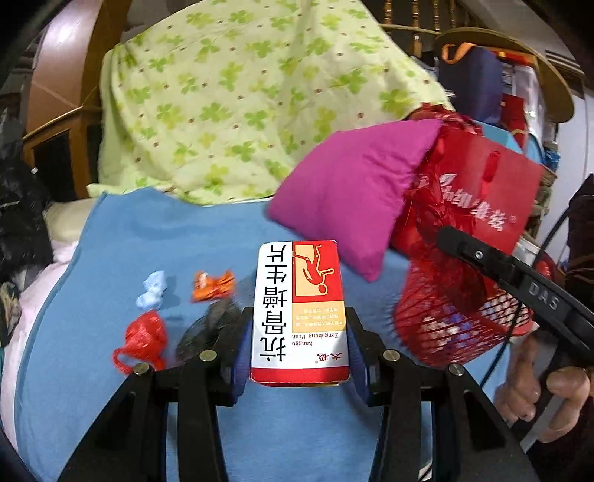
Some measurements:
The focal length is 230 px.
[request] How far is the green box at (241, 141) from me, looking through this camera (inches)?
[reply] I can't answer that: there isn't a green box in the photo.
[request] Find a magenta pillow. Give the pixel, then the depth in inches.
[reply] (353, 185), 16.7 inches
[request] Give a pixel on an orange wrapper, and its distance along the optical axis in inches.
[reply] (213, 285), 13.6 inches
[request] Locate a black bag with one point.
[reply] (208, 326)
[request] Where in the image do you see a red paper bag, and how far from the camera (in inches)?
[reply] (482, 193), 12.9 inches
